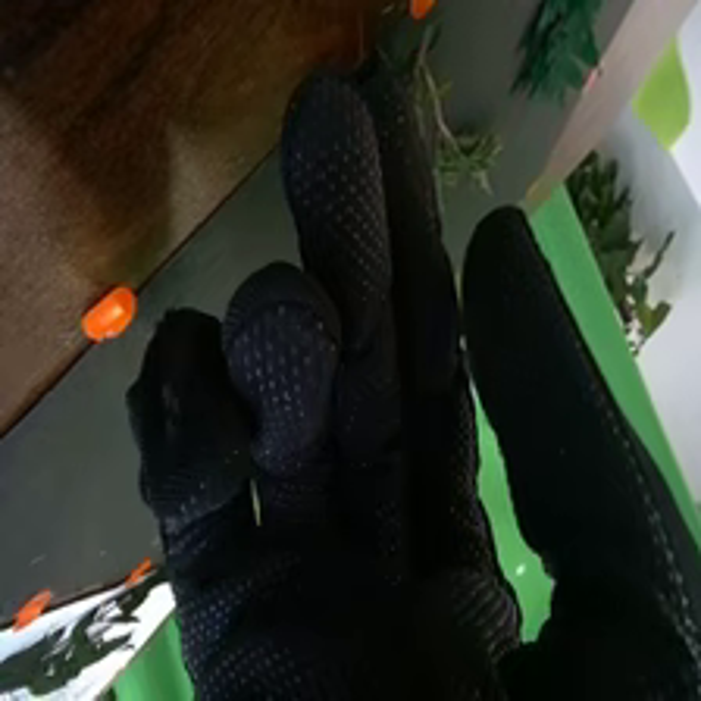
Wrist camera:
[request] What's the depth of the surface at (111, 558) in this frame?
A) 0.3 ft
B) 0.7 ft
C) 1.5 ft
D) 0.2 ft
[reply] B
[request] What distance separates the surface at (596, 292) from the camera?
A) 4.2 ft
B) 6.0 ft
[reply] A
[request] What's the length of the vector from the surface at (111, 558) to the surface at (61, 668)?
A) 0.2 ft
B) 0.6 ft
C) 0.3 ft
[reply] C
